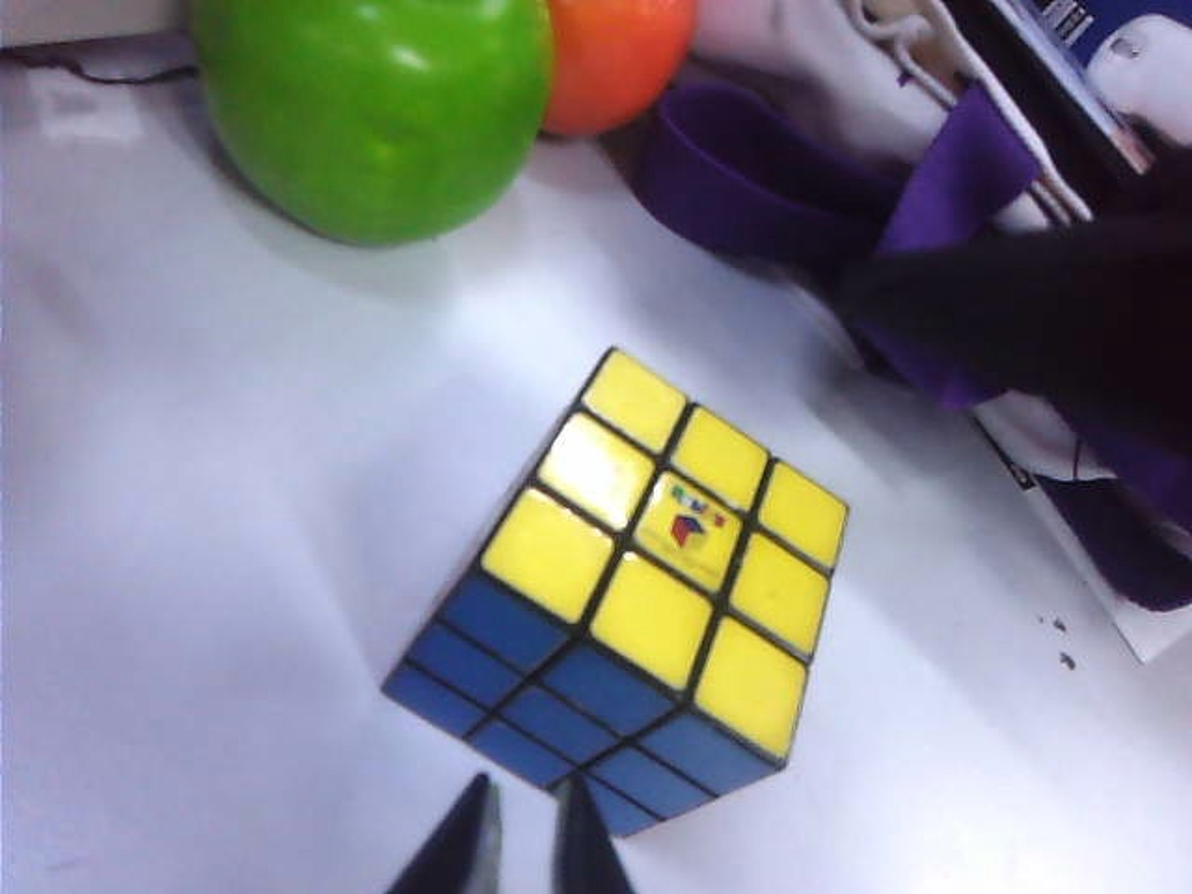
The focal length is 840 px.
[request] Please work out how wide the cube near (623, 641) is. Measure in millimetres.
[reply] Close to 54 mm.
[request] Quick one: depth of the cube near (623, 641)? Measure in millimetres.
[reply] Looks like 122 mm.
